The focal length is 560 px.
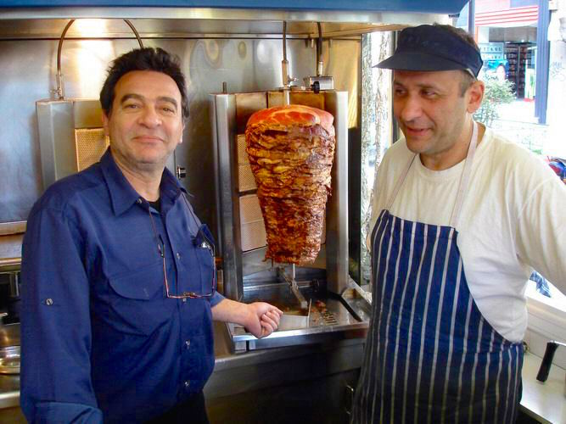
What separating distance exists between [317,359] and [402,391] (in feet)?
2.13

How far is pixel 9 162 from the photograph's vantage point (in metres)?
2.37

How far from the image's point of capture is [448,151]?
162cm

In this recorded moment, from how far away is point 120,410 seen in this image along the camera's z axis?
4.97 feet

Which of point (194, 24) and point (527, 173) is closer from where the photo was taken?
point (527, 173)

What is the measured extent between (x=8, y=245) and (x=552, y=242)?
2.04 meters

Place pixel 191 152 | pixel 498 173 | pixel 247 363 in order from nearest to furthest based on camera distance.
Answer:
1. pixel 498 173
2. pixel 247 363
3. pixel 191 152

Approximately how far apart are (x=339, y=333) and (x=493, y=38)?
1987 mm

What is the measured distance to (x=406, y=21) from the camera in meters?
1.61

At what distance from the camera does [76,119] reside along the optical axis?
197 cm

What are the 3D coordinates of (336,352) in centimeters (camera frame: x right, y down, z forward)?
(22, 58, 230)

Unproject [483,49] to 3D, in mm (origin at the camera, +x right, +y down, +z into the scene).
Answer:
(1111, -901, 3094)

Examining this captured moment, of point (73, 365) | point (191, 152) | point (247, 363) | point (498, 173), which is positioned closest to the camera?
point (73, 365)

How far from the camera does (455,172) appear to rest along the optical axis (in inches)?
63.5

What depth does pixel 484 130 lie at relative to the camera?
1649 millimetres

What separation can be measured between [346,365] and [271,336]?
0.42 metres

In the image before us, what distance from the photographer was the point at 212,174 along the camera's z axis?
8.87ft

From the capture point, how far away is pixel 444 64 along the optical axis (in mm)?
1467

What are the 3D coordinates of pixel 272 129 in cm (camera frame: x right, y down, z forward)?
(-4, -30, 202)

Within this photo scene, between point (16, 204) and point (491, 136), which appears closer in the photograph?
point (491, 136)

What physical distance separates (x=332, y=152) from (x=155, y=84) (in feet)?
2.56

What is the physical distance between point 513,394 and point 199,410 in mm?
947

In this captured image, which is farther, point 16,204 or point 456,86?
point 16,204
